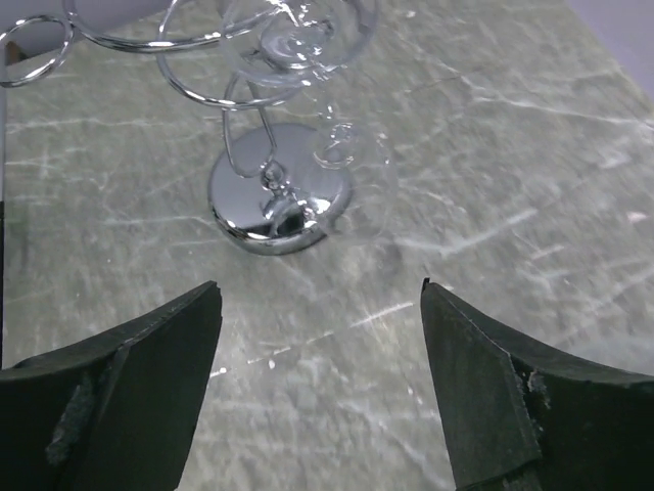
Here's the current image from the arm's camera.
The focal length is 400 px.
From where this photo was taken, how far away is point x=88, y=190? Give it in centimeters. Approximately 46 centimeters.
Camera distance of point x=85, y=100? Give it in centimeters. Approximately 51 centimeters.
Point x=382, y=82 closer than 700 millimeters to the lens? Yes.
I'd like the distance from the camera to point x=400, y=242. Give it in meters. Approximately 0.38 meters.
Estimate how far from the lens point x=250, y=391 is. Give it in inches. Approximately 14 inches.
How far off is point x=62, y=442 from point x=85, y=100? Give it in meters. Approximately 0.57 meters.
